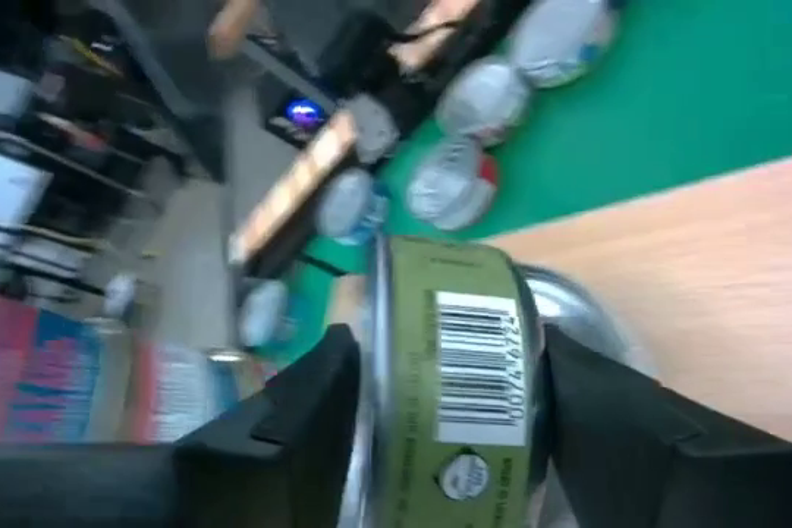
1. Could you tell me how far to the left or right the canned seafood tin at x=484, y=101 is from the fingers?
About 0.068 meters to the right, I think.
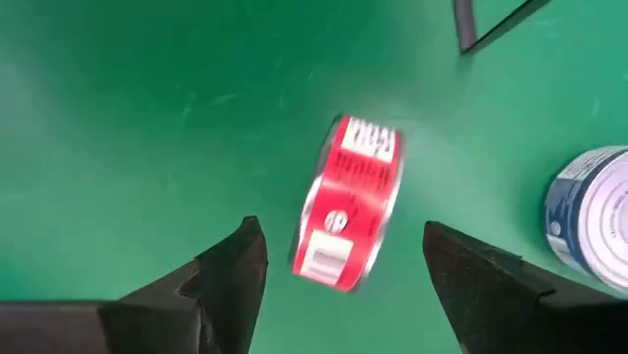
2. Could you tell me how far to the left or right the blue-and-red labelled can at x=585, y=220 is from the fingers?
About 0.136 meters to the right, I think.
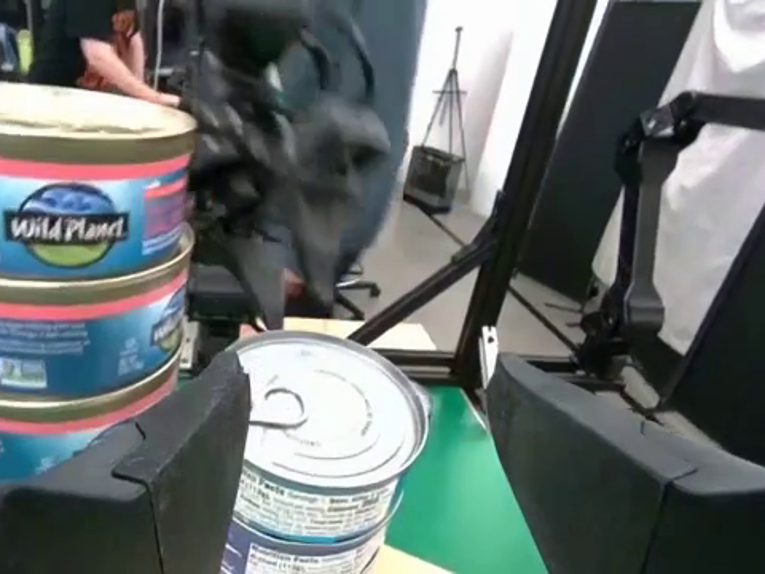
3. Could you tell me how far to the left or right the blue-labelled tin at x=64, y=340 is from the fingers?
About 0.086 meters to the left, I think.
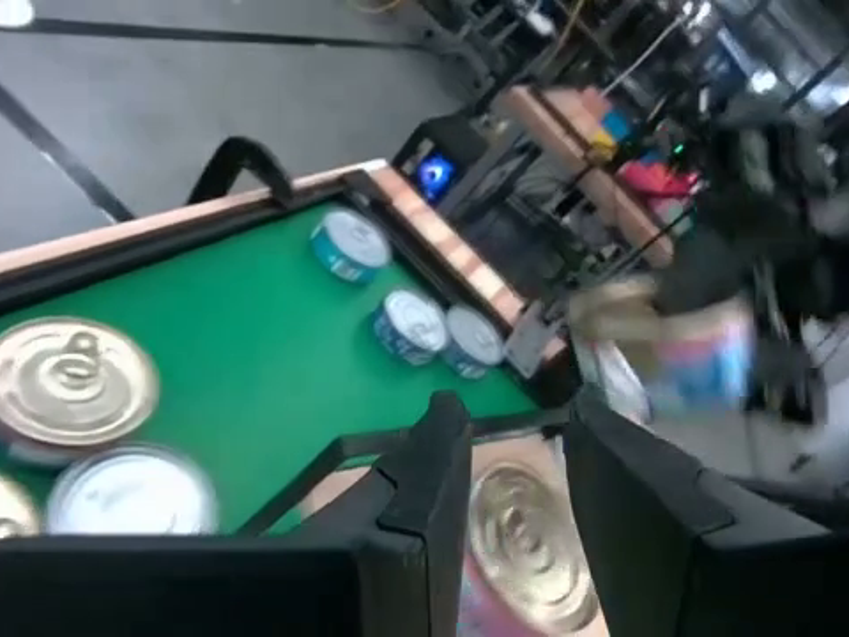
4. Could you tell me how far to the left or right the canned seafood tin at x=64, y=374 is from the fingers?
About 0.243 meters to the left, I think.
